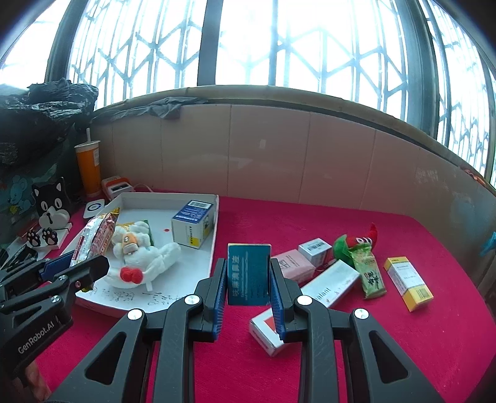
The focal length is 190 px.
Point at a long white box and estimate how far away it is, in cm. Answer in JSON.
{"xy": [337, 282], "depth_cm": 22.6}
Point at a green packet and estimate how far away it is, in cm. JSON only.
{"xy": [370, 276], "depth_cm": 23.7}
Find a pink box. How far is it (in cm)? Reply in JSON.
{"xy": [293, 265], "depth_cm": 25.7}
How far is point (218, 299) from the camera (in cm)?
8.2
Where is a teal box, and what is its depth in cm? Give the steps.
Pixel: (249, 270)
Edge pixels: (227, 274), (268, 275)
Apparent size = sqrt((268 - 227)**2 + (275 - 274)**2) = 41 px
Actual size ~ 2.3 cm
Distance from the camera = focal length * actual size / apparent size = 190 * 2.3 / 41 = 10.7 cm
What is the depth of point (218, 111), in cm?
42.9
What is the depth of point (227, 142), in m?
0.464
